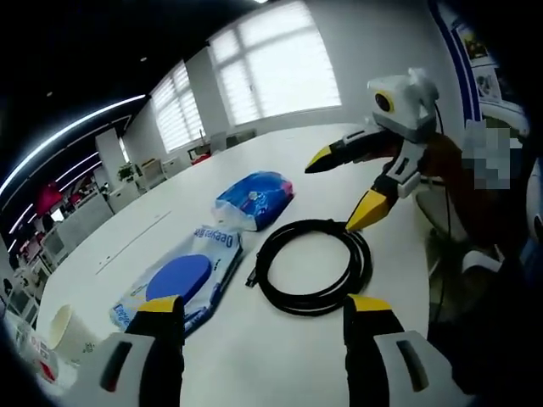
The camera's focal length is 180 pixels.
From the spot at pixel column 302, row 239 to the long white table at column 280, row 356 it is 15.3 centimeters.
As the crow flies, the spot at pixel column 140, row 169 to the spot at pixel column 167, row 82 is 210.7 centimeters.
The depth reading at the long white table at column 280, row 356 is 11.5 centimeters.
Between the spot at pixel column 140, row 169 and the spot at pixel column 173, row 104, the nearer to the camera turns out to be the spot at pixel column 140, row 169.
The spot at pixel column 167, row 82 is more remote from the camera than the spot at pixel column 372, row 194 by 255.4 centimeters.
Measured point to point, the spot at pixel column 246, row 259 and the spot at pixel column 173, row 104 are 420.4 centimeters apart.
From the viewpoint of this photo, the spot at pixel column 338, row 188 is 33.4 centimeters away.
